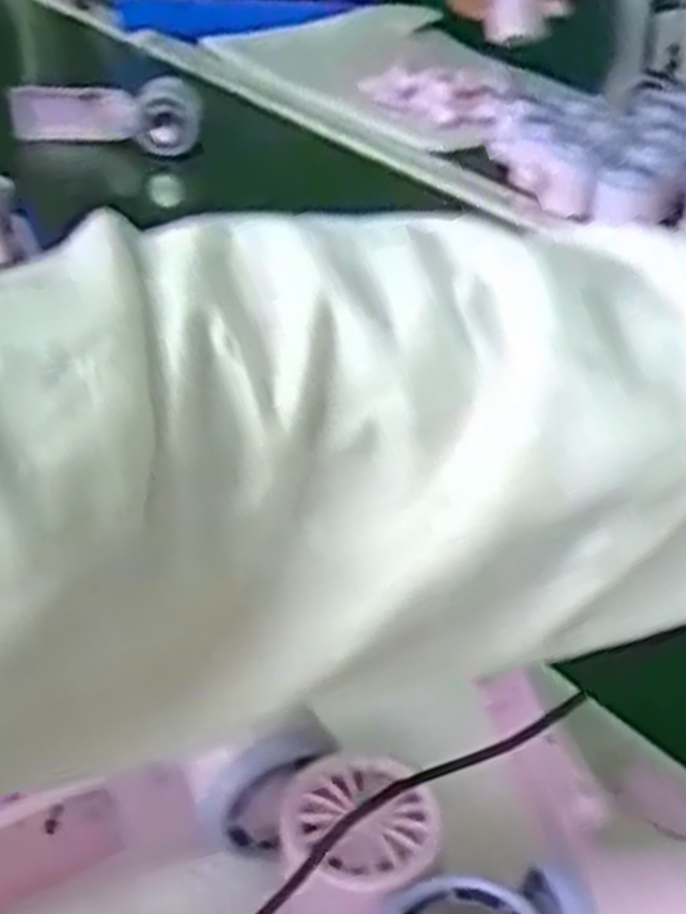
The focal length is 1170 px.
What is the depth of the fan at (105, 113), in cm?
107.5
